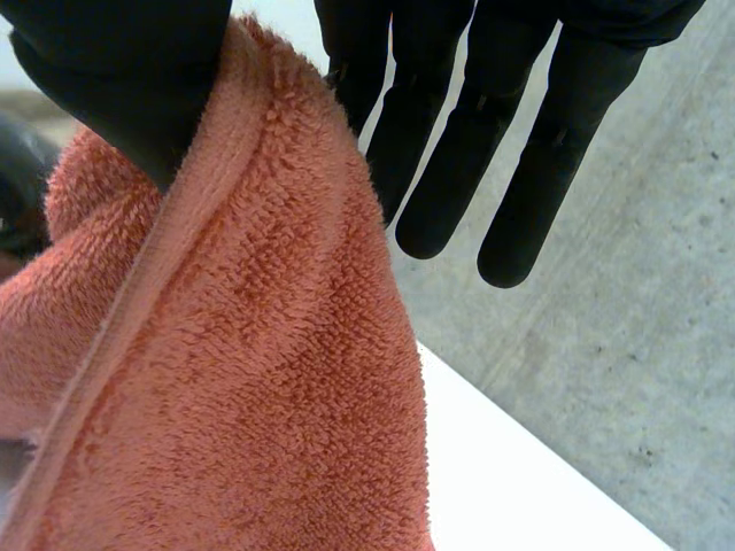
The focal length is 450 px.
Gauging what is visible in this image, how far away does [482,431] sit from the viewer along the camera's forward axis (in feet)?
1.972

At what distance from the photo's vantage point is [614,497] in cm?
57.7

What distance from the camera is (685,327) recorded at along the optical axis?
545mm

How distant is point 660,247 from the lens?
565 millimetres

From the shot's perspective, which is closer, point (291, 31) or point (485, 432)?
point (485, 432)

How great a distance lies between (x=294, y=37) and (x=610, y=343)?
746 mm

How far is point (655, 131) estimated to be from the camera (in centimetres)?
57.6

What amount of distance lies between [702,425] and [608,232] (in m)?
0.256

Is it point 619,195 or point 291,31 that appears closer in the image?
point 619,195

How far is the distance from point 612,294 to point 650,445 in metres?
0.193

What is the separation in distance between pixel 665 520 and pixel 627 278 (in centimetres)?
29.7

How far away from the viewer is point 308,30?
85.3cm

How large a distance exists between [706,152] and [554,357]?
31.8 centimetres

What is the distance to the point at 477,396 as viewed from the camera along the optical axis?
65.7 centimetres

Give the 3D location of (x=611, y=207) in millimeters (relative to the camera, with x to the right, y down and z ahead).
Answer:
(332, -86, 601)

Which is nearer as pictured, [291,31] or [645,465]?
[645,465]

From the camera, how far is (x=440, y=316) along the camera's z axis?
740 millimetres

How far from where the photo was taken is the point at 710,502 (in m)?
0.518

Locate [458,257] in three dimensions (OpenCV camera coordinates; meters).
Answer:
(0.153, -0.023, 0.728)

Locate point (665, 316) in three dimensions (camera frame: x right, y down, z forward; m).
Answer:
(0.375, 0.055, 0.557)
